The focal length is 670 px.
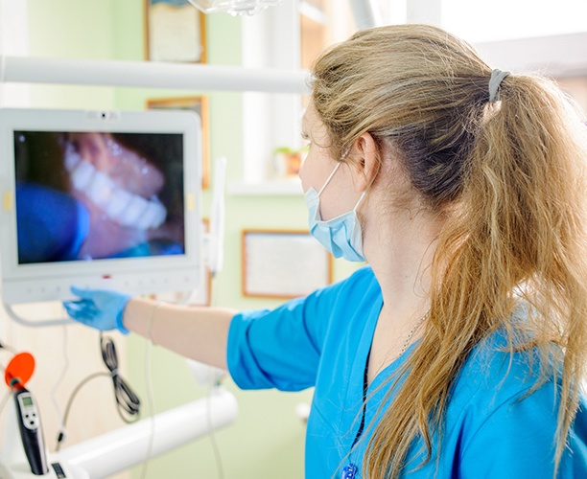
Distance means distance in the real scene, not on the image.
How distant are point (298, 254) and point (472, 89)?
128 cm

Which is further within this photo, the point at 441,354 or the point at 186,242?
the point at 186,242

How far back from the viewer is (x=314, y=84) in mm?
998

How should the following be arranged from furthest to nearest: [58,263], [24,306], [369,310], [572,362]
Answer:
1. [24,306]
2. [58,263]
3. [369,310]
4. [572,362]

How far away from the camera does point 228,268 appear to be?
2232 millimetres

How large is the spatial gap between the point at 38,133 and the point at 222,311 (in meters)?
0.49

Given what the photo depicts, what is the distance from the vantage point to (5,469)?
113cm

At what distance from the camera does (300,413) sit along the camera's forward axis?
6.67 ft

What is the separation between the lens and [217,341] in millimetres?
1289

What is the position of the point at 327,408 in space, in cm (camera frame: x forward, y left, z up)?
(106, -5, -27)

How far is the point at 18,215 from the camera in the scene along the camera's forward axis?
126cm

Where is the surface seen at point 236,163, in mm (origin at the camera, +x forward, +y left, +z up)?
(2193, 187, 250)

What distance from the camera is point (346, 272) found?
2072 millimetres

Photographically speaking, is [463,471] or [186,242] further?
[186,242]

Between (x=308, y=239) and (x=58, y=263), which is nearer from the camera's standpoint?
(x=58, y=263)

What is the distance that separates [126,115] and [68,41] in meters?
0.91

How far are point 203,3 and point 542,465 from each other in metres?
0.82

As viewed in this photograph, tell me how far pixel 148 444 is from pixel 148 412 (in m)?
1.08

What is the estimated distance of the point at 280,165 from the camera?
7.36ft

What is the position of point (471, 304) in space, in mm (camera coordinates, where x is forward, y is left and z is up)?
(833, -221, -81)

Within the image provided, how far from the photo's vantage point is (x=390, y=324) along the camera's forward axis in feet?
3.34

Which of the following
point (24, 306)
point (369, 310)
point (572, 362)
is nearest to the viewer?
point (572, 362)

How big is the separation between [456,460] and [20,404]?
696mm
